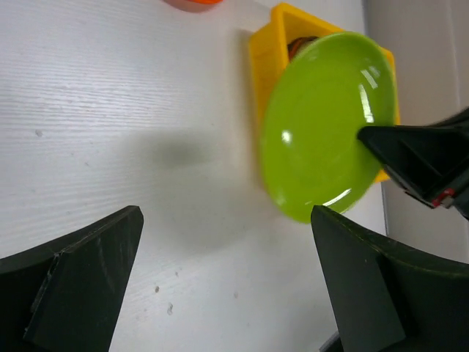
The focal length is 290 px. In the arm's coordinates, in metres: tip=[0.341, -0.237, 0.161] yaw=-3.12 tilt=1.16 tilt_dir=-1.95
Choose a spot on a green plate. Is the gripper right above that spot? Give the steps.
Green plate: pixel (335, 89)
Going straight down, the gripper lands at: (121, 212)
Error right in the picture ≈ 0.114 m
Error up in the picture ≈ 0.099 m
Picture right, in the arm's axes = (cos(yaw), sin(yaw)) = (cos(-3.12), sin(-3.12)) = (-1.000, -0.022)
Picture up, in the arm's axes = (-sin(yaw), cos(yaw)) = (0.022, -1.000)
Move = error right · picture right + error up · picture up = 0.114 · (-1.000, -0.022) + 0.099 · (0.022, -1.000) = (-0.112, -0.102) m
Goal = tip + move = (0.341, -0.237) + (-0.112, -0.102) = (0.229, -0.339) m
Length of the move = √((-0.112)² + (-0.102)²) = 0.151 m
Lined up (within 0.02 m)? 0.151 ≥ 0.02, so no
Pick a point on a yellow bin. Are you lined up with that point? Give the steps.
Yellow bin: pixel (290, 23)
Going straight down, the gripper lands at: (121, 212)
Error right in the picture ≈ 0.181 m
Error up in the picture ≈ 0.236 m
Picture right, in the arm's axes = (cos(yaw), sin(yaw)) = (cos(-3.12), sin(-3.12)) = (-1.000, -0.022)
Picture up, in the arm's axes = (-sin(yaw), cos(yaw)) = (0.022, -1.000)
Move = error right · picture right + error up · picture up = 0.181 · (-1.000, -0.022) + 0.236 · (0.022, -1.000) = (-0.176, -0.240) m
Goal = tip + move = (0.341, -0.237) + (-0.176, -0.240) = (0.165, -0.477) m
Length of the move = √((-0.176)² + (-0.240)²) = 0.298 m
Lined up (within 0.02 m)? 0.298 ≥ 0.02, so no
